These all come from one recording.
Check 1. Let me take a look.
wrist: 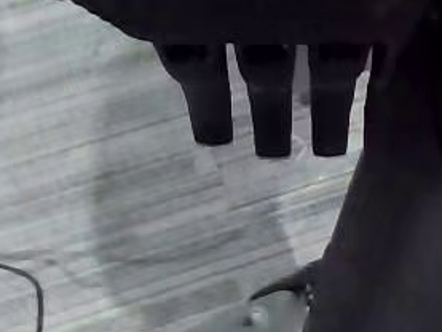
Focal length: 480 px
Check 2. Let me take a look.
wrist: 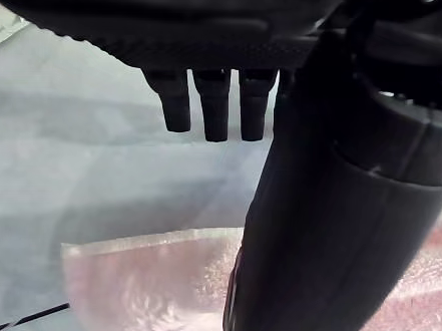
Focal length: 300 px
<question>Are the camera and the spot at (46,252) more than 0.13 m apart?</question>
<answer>yes</answer>
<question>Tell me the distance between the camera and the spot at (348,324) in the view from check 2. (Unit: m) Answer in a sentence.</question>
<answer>I'd say 0.07 m.</answer>
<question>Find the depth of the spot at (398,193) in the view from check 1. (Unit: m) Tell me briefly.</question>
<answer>About 0.07 m.</answer>
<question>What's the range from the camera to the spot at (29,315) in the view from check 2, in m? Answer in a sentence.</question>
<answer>Its depth is about 0.29 m.</answer>
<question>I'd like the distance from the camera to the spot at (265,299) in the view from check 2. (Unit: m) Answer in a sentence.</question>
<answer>It's roughly 0.07 m from the lens.</answer>
